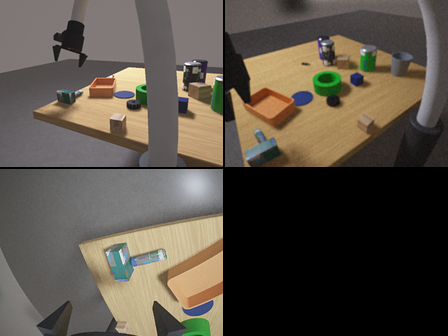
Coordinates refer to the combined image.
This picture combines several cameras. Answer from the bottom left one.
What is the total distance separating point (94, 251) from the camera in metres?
0.300

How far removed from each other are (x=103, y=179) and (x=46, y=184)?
0.717 m

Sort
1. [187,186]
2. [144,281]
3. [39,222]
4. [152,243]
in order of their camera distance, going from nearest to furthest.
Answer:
[152,243] < [144,281] < [187,186] < [39,222]

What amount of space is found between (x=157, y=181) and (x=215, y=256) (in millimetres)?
741

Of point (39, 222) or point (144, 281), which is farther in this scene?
point (39, 222)

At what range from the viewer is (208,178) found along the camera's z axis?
0.523 m

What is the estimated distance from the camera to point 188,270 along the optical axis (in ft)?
0.603

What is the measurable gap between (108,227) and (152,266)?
2.616ft

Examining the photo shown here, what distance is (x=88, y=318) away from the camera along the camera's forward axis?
1.948 m

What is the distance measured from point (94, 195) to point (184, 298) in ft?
3.106

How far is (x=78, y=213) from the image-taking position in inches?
42.14

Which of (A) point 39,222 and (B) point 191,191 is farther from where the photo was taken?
(A) point 39,222

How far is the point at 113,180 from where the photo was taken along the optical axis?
2.652ft

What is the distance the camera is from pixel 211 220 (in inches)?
6.35

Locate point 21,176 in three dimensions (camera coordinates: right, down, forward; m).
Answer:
(-1.311, -1.055, 1.196)

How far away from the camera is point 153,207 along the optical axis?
78.6cm

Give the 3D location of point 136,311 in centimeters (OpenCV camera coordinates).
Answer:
(7.2, 17.9, 34.0)
